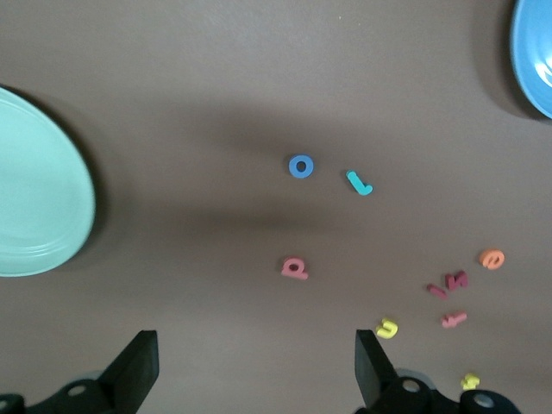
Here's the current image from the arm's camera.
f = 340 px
[INFO] the green plate @ (35, 185) z distance from camera: 0.334 meters
[INFO] measured depth of pixel (250, 389): 0.474 meters
[INFO] pixel (215, 335) observed depth: 0.430 meters
[INFO] more remote of pixel (14, 139) and pixel (34, 329): Pixel (34, 329)
[INFO] depth reading for pixel (264, 366): 0.458 meters
[INFO] sensor-to-pixel (504, 336) distance: 0.463 meters
[INFO] pixel (185, 354) distance to camera: 0.440 meters
[INFO] the green plate @ (35, 185) / pixel (185, 354) distance: 0.268 meters
